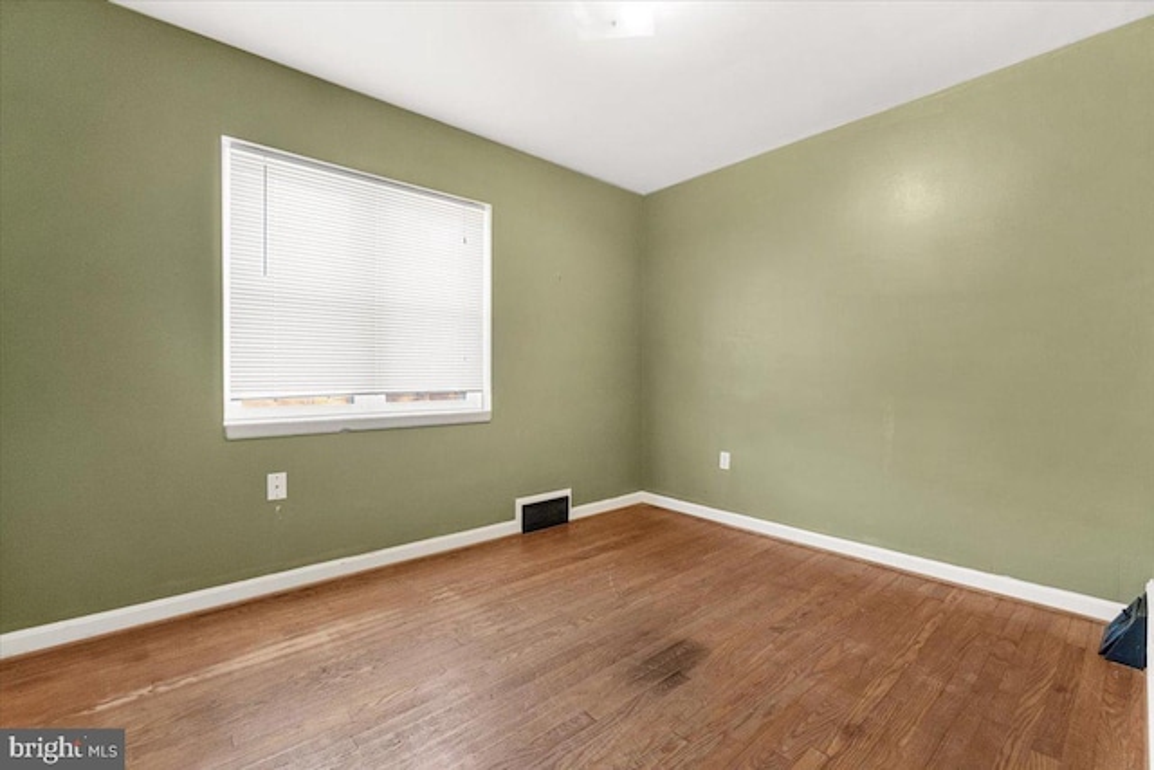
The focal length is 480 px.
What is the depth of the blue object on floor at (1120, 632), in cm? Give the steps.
Endpoints: (1142, 594), (1140, 669)
Actual span ≈ 27.8 cm
Span in the image = √((1142 − 1140)² + (669 − 594)²) = 75 px
Distance = focal length × actual span ÷ span in the image = 480 × 27.8 ÷ 75 = 177.9 cm
